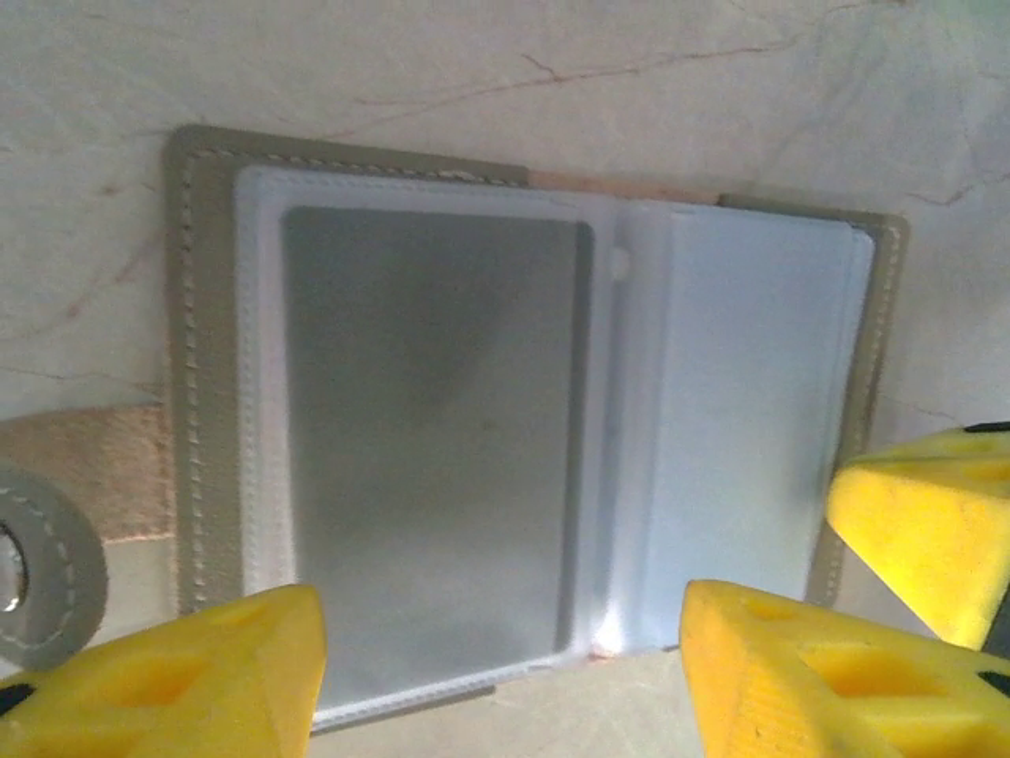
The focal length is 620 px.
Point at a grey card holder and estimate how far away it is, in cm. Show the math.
Position in the image: (485, 406)
Edge pixels: (470, 692), (535, 186)
Size in the image = √((535 - 470)² + (692 - 186)²) = 510 px
Physical size ≈ 9.9 cm
Depth = focal length × physical size / size in the image = 620 × 9.9 / 510 = 12.0 cm
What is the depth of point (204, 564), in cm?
10.2
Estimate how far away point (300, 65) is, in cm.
9.5
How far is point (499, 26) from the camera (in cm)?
10.7
